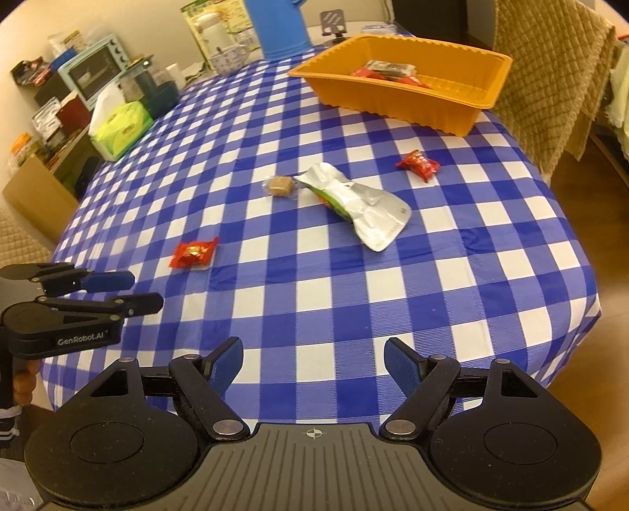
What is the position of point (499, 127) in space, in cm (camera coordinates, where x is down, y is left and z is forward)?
(-18.5, -23.7, 28.6)

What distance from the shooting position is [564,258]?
0.616 feet

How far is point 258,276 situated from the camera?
0.841 feet

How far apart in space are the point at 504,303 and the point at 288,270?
180 millimetres

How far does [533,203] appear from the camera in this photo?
0.222 meters

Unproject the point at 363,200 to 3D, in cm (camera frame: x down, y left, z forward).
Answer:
(-6.1, -4.2, 24.2)

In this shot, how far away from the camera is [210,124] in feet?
1.490

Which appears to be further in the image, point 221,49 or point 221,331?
point 221,49

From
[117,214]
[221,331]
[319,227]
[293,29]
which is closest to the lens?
[221,331]

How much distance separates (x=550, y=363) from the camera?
0.598ft

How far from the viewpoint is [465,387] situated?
0.080 m

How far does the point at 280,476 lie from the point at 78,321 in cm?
17.5

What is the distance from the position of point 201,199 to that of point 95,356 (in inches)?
9.09

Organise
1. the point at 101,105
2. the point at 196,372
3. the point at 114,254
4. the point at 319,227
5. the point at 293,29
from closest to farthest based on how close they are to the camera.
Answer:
the point at 196,372
the point at 319,227
the point at 114,254
the point at 101,105
the point at 293,29

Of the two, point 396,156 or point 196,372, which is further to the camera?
point 396,156

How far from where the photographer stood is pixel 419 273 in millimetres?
219

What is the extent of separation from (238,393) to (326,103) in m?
0.390

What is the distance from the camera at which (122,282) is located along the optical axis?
0.802ft

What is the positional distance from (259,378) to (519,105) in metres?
0.997

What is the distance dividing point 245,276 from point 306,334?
82mm

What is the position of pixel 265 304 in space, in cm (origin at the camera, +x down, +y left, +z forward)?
(2.7, 4.0, 24.0)

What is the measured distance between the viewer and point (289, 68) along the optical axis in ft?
1.706

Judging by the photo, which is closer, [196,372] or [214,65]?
[196,372]
